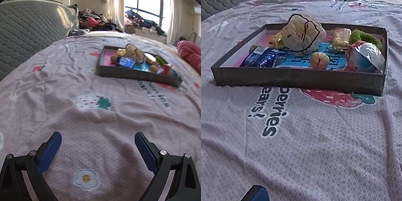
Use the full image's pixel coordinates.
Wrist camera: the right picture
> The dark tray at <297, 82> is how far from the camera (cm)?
32.0 cm
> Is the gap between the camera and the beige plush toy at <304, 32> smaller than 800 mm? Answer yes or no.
yes
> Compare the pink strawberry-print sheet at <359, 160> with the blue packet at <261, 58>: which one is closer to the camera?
the pink strawberry-print sheet
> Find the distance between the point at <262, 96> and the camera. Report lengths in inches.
12.7 in
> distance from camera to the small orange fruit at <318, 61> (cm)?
34.2 cm
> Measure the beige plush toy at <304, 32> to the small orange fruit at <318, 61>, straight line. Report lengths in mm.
110 mm
